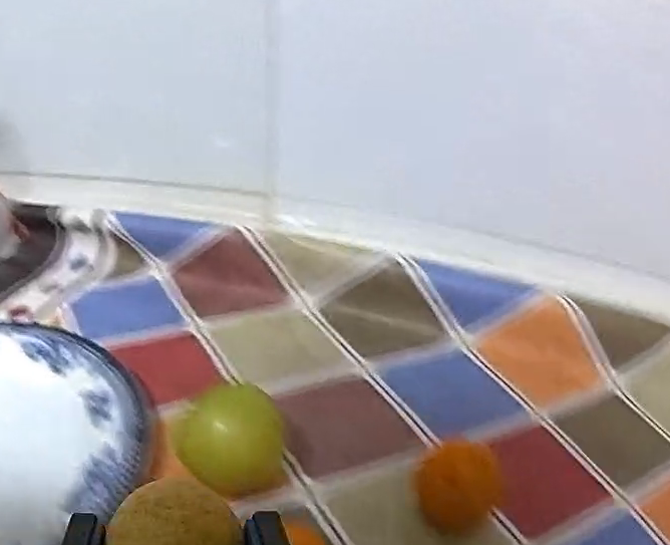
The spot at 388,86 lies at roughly 38.6 centimeters from the camera.
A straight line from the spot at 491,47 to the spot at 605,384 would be 22.1 centimeters long.
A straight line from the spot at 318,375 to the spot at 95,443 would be 13.5 centimeters long.
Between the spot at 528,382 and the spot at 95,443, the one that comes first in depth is the spot at 95,443.
